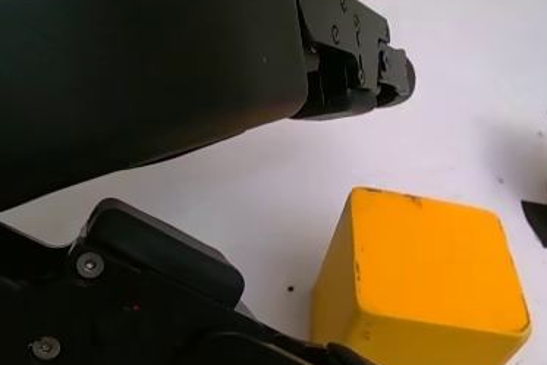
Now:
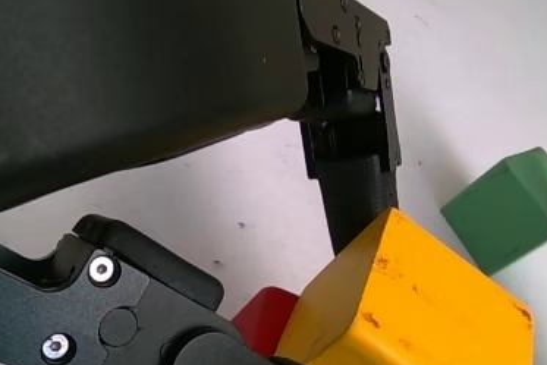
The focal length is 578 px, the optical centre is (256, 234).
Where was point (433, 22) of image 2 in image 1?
out of view
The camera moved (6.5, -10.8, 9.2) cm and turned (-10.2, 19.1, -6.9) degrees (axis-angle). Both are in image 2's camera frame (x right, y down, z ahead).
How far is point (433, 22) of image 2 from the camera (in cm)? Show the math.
Match in image 1: out of view, so can't triangulate
Estimated depth ≈ 42.9 cm
